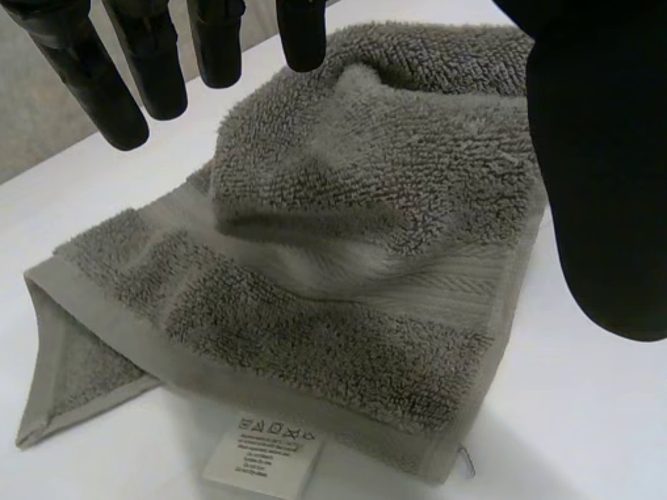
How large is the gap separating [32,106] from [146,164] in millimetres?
212

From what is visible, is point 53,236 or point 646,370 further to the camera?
point 53,236

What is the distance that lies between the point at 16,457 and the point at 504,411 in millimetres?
226

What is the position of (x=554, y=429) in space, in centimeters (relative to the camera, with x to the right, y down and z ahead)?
(7.3, 6.0, 16.9)

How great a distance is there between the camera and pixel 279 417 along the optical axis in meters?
0.207

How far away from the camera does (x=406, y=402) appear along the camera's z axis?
0.621 ft

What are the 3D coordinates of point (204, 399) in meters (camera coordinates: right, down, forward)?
(-0.059, 0.068, 0.229)

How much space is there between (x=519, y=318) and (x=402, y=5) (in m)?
0.499

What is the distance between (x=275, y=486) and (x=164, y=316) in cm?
11.3

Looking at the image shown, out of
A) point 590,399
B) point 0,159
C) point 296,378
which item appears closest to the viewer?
point 590,399

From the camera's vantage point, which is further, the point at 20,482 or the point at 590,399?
the point at 20,482

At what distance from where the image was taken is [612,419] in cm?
16.6

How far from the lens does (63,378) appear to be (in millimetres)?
264

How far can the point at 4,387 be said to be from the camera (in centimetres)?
28.9

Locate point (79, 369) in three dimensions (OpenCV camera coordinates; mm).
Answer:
(-134, 63, 266)

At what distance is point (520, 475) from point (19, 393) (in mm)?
264

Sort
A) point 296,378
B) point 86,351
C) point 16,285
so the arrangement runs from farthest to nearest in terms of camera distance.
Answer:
point 16,285, point 86,351, point 296,378

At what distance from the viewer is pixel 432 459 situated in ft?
0.563

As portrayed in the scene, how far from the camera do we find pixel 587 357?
186 millimetres

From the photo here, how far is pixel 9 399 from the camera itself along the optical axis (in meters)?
0.278

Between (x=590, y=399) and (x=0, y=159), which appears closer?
(x=590, y=399)

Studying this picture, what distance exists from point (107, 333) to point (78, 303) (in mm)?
35

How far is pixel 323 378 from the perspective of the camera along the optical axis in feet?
0.682
